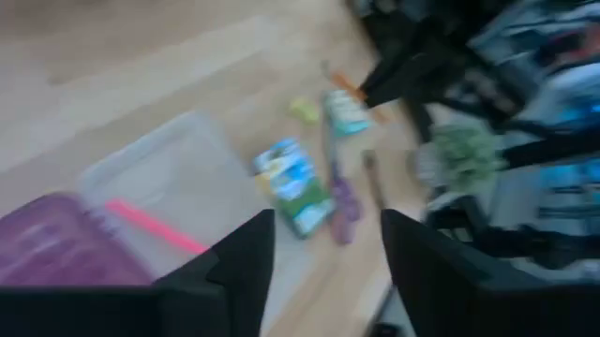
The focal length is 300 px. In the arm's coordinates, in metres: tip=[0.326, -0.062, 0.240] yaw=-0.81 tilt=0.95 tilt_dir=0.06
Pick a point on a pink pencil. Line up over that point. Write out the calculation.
Pink pencil: pixel (157, 227)
Spot straight below the gripper: (140, 253)
Error right in the picture ~ 0.011 m
Error up in the picture ~ 0.023 m
Picture right, in the arm's axes = (cos(yaw), sin(yaw)) = (cos(-0.81), sin(-0.81)) = (0.689, -0.724)
Picture up, in the arm's axes = (-sin(yaw), cos(yaw)) = (0.724, 0.689)
Move = error right * picture right + error up * picture up = 0.011 * (0.689, -0.724) + 0.023 * (0.724, 0.689) = (0.024, 0.008) m
Goal = tip + move = (0.326, -0.062) + (0.024, 0.008) = (0.350, -0.054) m
Distance to move = sqrt(0.024**2 + 0.008**2) = 0.025 m
Lined up before the move (within 0.02 m)? 0.025 >= 0.02, so no
